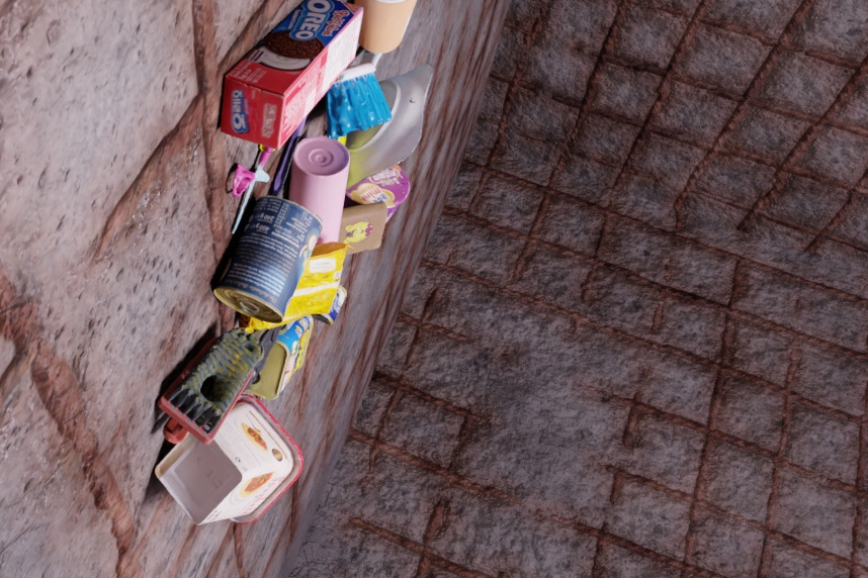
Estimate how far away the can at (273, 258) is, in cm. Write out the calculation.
Edges: (292, 201), (241, 314)
Physical size ≈ 12.5 cm
Apparent size = √((292 - 241)² + (314 - 201)²) = 124 px
Focal length ≈ 930 px
Depth = focal length · physical size / apparent size = 930 · 12.5 / 124 = 93.8 cm
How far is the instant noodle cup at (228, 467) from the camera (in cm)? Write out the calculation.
Edges: (182, 508), (281, 426)
Physical size ≈ 13.6 cm
Apparent size = √((281 - 182)² + (508 - 426)²) = 129 px
Depth = focal length · physical size / apparent size = 930 · 13.6 / 129 = 98.0 cm
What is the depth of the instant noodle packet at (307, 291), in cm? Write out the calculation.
Edges: (249, 332), (341, 242)
Physical size ≈ 14.7 cm
Apparent size = √((341 - 249)² + (332 - 242)²) = 129 px
Depth = focal length · physical size / apparent size = 930 · 14.7 / 129 = 106.0 cm
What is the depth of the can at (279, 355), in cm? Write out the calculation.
Edges: (308, 316), (263, 400)
Physical size ≈ 12.4 cm
Apparent size = √((308 - 263)² + (400 - 316)²) = 95 px
Depth = focal length · physical size / apparent size = 930 · 12.4 / 95 = 121.4 cm
